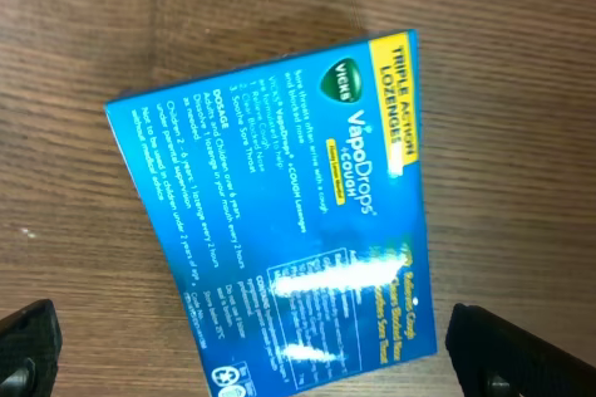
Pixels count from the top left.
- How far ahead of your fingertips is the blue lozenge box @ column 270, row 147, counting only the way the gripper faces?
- ~1.0 in.
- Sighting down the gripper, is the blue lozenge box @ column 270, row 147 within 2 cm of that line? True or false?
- False.
